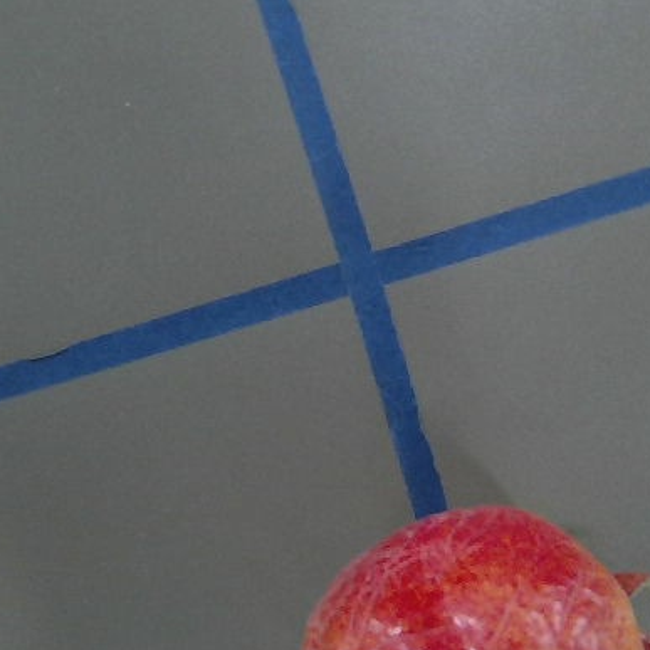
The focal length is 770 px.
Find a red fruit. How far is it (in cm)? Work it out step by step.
Position in the image: (474, 634)
Endpoints: (306, 629), (639, 629)
Apparent size = 639 − 306 = 333 px
Real size ≈ 7.1 cm
Distance = focal length × real size / apparent size = 770 × 7.1 / 333 = 16.4 cm
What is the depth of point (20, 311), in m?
0.229
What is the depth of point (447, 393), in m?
0.219
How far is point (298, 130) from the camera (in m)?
0.224
